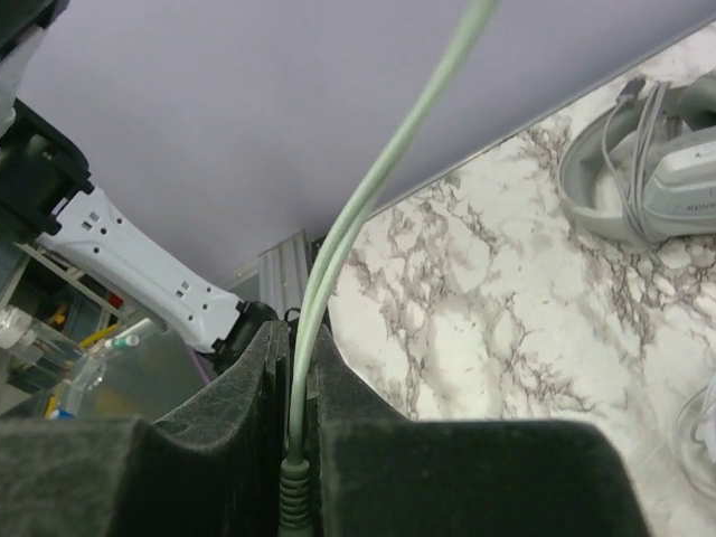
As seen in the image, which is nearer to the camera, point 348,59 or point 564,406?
point 564,406

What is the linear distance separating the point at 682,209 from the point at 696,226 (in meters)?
0.026

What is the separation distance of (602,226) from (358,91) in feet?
1.188

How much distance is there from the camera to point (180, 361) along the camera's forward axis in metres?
0.765

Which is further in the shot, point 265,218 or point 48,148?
point 265,218

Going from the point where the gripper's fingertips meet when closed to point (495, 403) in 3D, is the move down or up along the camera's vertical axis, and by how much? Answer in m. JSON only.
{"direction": "down", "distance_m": 0.108}

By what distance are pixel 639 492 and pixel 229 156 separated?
24.18 inches

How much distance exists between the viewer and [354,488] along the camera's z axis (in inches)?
1.21

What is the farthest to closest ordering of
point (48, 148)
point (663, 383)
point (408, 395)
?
point (408, 395) → point (663, 383) → point (48, 148)

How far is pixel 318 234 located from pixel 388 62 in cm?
29.5

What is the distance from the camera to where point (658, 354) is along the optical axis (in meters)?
0.426

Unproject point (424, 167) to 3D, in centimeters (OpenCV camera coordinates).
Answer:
(10.1, -15.8, 77.0)

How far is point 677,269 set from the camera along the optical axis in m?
0.464

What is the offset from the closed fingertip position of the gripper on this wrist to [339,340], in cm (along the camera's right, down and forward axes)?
(-0.7, 7.2, 47.3)

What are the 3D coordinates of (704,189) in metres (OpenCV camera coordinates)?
(0.278, -0.064, 0.413)

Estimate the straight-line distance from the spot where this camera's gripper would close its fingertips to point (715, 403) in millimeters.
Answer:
346

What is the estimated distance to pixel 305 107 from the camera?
677mm

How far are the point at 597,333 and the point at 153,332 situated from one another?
2.361 ft

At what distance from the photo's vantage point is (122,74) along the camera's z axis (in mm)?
602

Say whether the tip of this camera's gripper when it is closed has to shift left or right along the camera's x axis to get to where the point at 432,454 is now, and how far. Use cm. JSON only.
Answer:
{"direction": "right", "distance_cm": 2.3}

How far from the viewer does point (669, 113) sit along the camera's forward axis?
488mm

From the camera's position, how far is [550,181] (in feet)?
1.995

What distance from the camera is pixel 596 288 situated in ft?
1.612

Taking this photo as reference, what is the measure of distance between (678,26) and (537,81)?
193 millimetres

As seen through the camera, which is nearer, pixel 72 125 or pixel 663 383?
pixel 663 383

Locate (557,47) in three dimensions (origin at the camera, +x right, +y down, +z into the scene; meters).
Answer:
(0.270, -0.301, 0.684)

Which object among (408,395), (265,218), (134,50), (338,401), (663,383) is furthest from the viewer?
(265,218)
